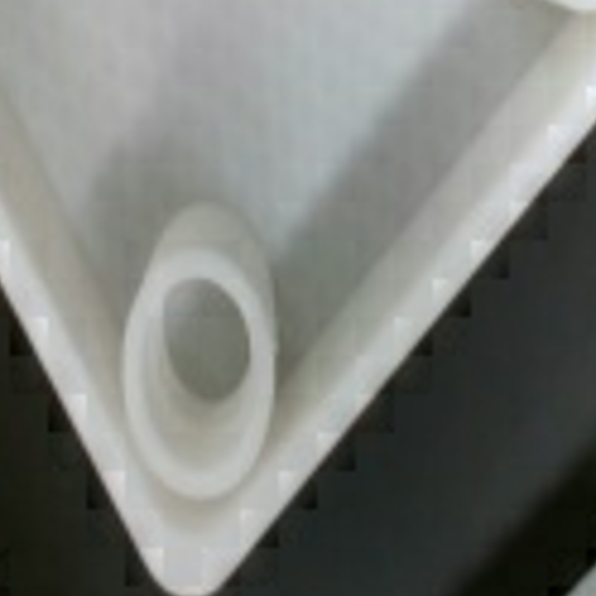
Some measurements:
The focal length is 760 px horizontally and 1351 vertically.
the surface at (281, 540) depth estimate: 20.3 centimetres
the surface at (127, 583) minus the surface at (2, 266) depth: 3.8 centimetres
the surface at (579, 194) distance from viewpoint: 19.0 centimetres
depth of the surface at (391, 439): 19.9 centimetres
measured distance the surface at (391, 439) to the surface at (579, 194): 5.9 centimetres
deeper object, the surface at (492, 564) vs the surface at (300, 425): the surface at (492, 564)
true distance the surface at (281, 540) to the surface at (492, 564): 5.8 centimetres
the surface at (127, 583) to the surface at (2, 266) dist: 6.3 centimetres
